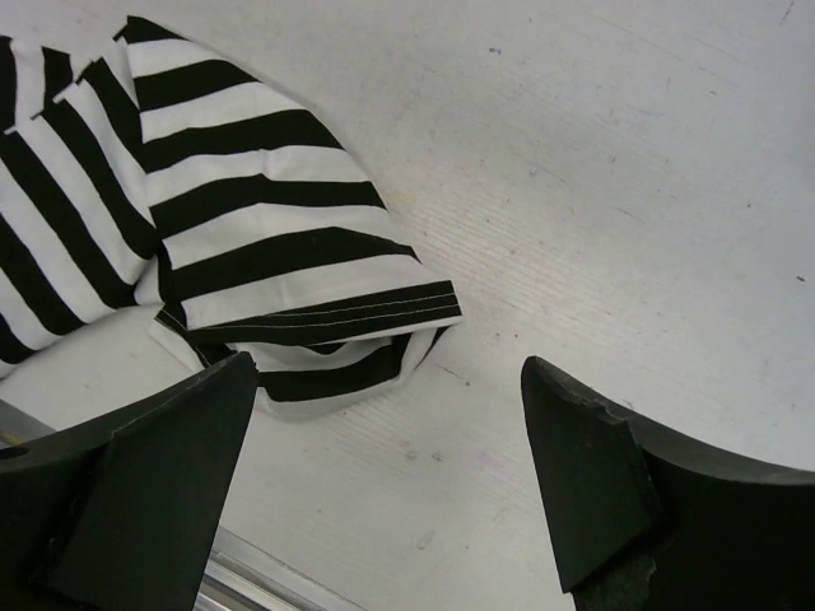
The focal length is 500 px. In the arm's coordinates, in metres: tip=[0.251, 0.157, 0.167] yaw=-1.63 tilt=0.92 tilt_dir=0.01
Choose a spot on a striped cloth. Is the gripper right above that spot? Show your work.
Striped cloth: at (166, 181)
Going straight down, the gripper lands at: (417, 349)
Gap right in the picture ≈ -0.142 m
Gap up in the picture ≈ 0.094 m
Picture right, in the arm's axes = (cos(yaw), sin(yaw)) = (cos(-1.63), sin(-1.63)) = (-0.059, -0.998)
Picture up, in the arm's axes = (-sin(yaw), cos(yaw)) = (0.998, -0.059)
Move = gap right × picture right + gap up × picture up = -0.142 × (-0.059, -0.998) + 0.094 × (0.998, -0.059) = (0.102, 0.136) m
Target = tip + move = (0.251, 0.157) + (0.102, 0.136) = (0.353, 0.293) m
Length of the move = √(0.102² + 0.136²) = 0.170 m
Lined up (within 0.02 m)? 0.170 ≥ 0.02, so no
